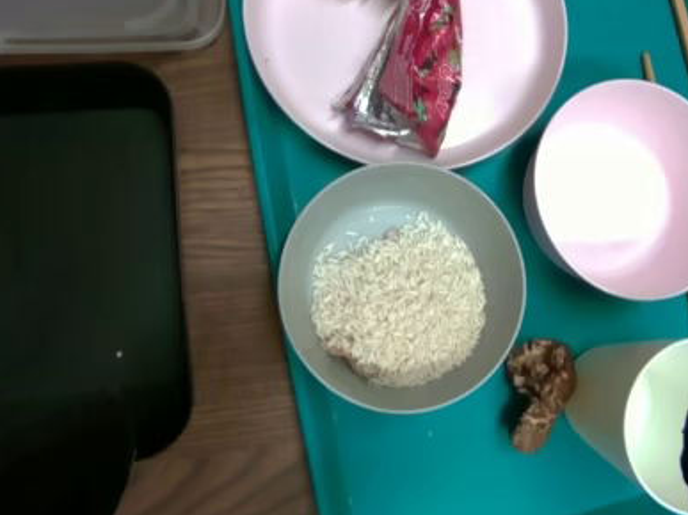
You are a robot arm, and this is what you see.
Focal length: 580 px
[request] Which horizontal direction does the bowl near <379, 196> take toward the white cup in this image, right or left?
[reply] Right
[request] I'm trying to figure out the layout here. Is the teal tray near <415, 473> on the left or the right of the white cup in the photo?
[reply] Left
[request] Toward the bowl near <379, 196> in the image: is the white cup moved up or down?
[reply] Up
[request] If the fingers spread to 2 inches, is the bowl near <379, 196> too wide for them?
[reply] Yep
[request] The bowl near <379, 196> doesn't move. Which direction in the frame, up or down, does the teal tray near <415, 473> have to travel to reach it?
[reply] Up
